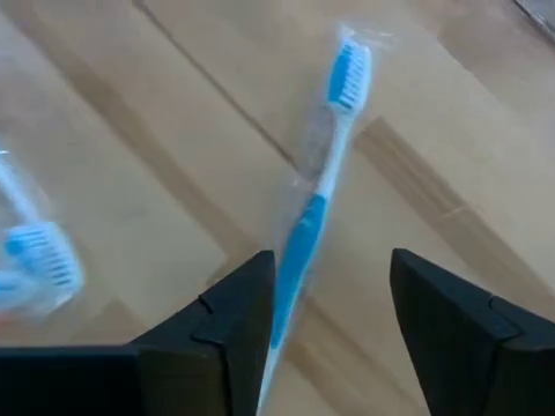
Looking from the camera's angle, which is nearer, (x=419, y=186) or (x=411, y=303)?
(x=411, y=303)

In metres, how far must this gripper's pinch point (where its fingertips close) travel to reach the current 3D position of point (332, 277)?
0.046

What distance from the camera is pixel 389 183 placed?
0.513ft

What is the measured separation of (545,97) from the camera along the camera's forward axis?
158 millimetres

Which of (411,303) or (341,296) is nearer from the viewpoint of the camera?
(411,303)

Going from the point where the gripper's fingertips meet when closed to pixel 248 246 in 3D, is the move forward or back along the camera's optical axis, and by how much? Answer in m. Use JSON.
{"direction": "forward", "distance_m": 0.047}

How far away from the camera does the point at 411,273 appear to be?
0.293ft

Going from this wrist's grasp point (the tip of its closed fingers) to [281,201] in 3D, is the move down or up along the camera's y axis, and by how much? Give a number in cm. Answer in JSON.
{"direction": "up", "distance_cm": 2.0}

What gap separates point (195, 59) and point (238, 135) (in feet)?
0.127

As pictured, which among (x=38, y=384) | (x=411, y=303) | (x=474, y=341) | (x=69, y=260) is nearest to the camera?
(x=38, y=384)

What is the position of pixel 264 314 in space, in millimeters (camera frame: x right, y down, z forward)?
(-3, 25, 88)

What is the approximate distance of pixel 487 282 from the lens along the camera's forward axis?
0.150m

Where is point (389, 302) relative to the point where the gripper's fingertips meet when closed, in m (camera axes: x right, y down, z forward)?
(0.027, 0.021, 0.043)

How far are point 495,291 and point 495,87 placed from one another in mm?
89

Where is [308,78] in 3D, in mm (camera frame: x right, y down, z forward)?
(14, -56, 162)

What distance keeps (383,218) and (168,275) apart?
9.0 cm

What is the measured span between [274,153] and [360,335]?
82 mm

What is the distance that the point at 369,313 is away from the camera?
0.151 m

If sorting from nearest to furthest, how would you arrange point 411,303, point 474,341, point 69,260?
point 474,341 → point 411,303 → point 69,260

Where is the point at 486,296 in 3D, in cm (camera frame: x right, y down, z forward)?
(4.3, 1.8, 7.4)

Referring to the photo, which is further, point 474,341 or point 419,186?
point 419,186

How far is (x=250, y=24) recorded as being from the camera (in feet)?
0.543

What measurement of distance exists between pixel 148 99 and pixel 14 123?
5.5cm

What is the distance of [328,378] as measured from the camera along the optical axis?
148mm

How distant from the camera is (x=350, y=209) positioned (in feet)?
0.510

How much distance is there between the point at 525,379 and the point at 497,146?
0.131 m

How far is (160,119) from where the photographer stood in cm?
16.2
